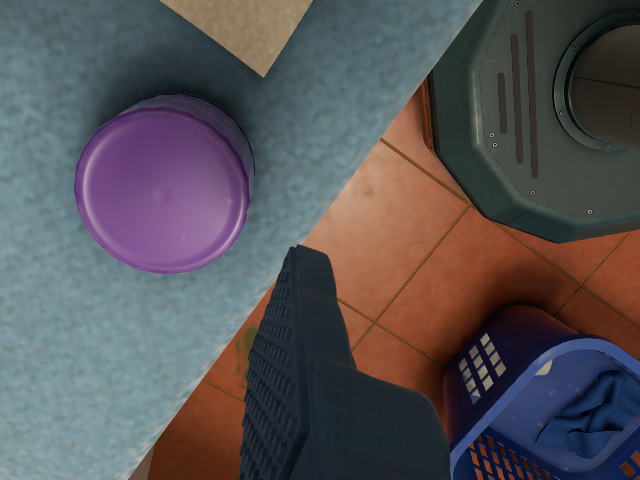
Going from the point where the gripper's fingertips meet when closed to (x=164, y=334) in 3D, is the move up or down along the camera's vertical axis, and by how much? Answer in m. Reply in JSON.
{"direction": "down", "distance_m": 0.026}

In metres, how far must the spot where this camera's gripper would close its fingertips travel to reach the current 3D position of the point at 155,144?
0.074

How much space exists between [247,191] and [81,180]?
53 millimetres

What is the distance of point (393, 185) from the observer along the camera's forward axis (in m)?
1.103

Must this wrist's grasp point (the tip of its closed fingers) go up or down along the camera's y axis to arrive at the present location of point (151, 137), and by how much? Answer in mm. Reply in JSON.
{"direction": "up", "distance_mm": 47}

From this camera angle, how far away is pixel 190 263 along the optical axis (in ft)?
0.662

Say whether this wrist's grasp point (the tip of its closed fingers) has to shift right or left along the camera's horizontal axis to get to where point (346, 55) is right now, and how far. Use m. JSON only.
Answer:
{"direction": "right", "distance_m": 0.023}

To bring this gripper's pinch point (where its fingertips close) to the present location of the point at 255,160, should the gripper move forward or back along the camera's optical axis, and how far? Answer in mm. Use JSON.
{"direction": "forward", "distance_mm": 88}

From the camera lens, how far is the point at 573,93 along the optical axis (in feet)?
2.752

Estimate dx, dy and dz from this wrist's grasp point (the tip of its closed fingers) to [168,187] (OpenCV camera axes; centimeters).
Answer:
(-3.6, -3.1, 4.9)

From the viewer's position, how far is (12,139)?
0.730ft

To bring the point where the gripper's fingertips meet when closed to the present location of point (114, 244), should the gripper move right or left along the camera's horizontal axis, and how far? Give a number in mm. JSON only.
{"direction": "left", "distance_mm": 56}

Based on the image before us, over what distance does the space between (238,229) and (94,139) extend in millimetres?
53

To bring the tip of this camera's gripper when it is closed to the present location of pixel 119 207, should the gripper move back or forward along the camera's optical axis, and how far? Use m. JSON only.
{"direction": "forward", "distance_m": 0.050}

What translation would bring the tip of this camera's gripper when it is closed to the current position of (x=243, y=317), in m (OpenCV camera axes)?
(-0.020, 0.019, 0.115)

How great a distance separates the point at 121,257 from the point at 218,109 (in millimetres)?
64

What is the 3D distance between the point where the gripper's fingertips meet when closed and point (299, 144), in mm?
101

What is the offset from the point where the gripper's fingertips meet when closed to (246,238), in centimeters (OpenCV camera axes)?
(-1.7, -1.5, 9.9)

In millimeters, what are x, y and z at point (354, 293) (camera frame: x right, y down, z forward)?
(68, 106, 1172)

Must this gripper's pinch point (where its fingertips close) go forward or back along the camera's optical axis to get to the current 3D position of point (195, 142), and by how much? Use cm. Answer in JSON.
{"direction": "forward", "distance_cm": 4.5}
